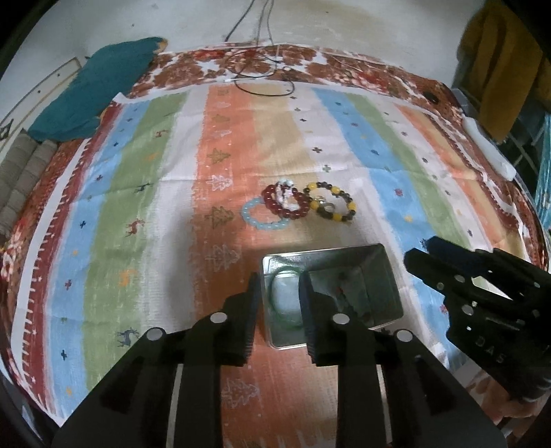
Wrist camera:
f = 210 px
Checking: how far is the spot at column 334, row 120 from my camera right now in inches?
18.5 in
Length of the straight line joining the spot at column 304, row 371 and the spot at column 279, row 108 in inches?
20.8 in
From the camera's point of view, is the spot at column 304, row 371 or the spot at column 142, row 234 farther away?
the spot at column 142, row 234
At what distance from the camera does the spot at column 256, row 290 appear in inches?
4.0 in
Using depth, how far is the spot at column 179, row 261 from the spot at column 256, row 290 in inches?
7.3 in
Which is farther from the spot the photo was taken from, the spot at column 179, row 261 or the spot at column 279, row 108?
the spot at column 279, row 108
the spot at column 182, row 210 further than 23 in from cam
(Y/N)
N
